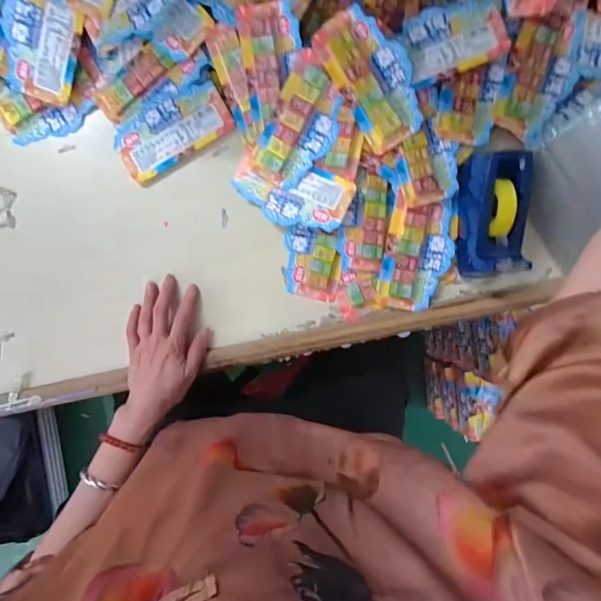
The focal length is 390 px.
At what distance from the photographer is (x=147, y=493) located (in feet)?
0.961

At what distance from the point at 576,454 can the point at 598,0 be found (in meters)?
0.496

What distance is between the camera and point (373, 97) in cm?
43.0

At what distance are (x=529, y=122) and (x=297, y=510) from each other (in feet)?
1.581

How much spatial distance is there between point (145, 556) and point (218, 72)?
19.36 inches

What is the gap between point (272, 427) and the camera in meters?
0.390

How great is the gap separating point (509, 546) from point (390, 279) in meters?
0.311

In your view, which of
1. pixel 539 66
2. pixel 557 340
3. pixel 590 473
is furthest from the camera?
pixel 539 66

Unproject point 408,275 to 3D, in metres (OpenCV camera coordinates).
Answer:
(0.130, -0.030, 0.468)

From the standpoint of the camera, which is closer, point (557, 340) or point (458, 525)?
point (458, 525)

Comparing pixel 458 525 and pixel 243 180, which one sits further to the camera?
pixel 243 180

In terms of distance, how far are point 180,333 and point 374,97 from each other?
35.5cm

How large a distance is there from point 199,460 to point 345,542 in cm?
14.0

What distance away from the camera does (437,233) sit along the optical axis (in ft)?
1.548

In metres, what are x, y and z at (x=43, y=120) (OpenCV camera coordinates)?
(-0.332, -0.232, 0.499)

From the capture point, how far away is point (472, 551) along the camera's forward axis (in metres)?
0.227

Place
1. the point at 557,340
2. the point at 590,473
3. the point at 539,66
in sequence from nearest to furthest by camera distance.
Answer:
1. the point at 590,473
2. the point at 557,340
3. the point at 539,66

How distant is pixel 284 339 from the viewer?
0.475m

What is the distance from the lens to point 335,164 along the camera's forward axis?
46.5 centimetres

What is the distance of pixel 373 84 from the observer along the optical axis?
42.7 cm

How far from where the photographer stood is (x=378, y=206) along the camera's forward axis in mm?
474

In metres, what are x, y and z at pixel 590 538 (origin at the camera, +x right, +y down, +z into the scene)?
(0.163, 0.134, 0.217)
